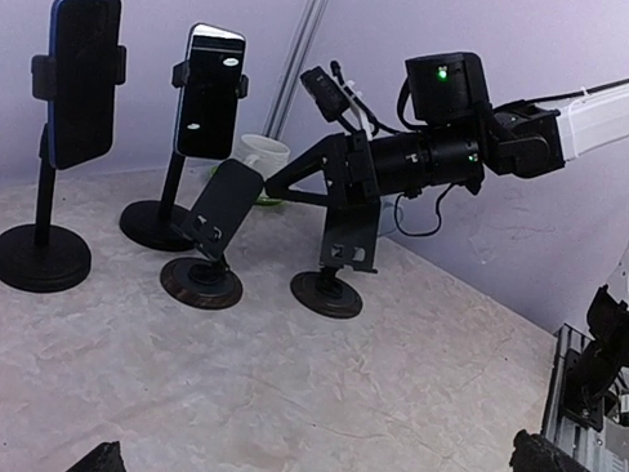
How far off is the spot at x=455, y=139 from whoever took this picture?

15.8 inches

Which one is more distant from the lens: the spot at x=13, y=67 or the spot at x=124, y=372?

the spot at x=13, y=67

What's the z-distance of the spot at x=353, y=14 from the camera?

34.4 inches

Could you figure out which of the spot at x=272, y=148 and the spot at x=610, y=368 is farther away?

the spot at x=272, y=148

Range to the spot at x=168, y=219?

22.4 inches

Using depth, how far is the spot at x=168, y=219 from the spot at x=610, y=368?

24.5 inches

